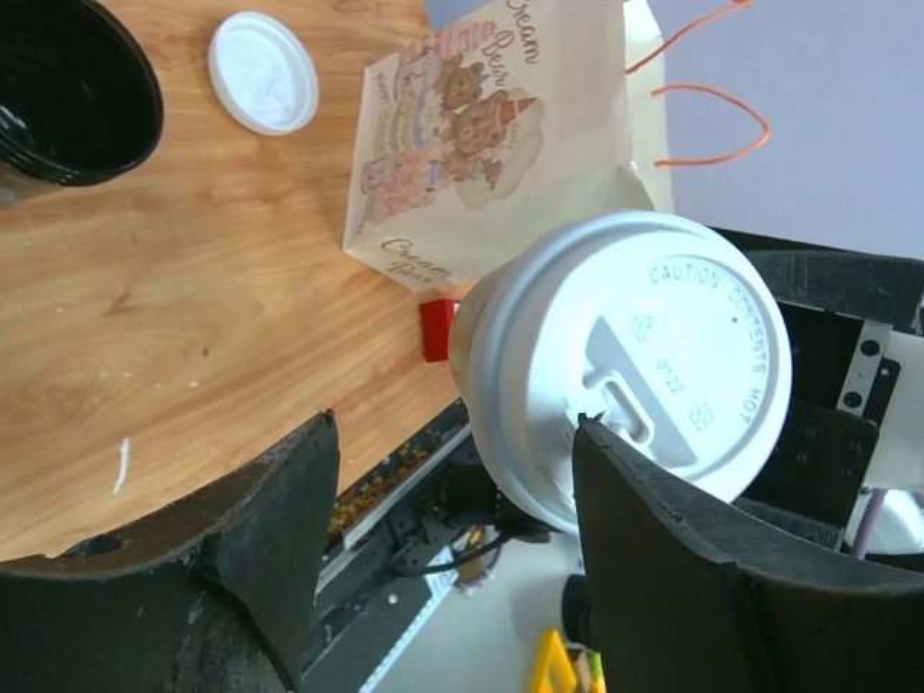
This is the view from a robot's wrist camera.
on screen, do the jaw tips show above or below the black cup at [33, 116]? below
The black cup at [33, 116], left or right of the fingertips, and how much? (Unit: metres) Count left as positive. +0.225
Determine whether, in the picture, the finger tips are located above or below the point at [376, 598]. above
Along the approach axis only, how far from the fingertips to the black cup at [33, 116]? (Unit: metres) 0.222
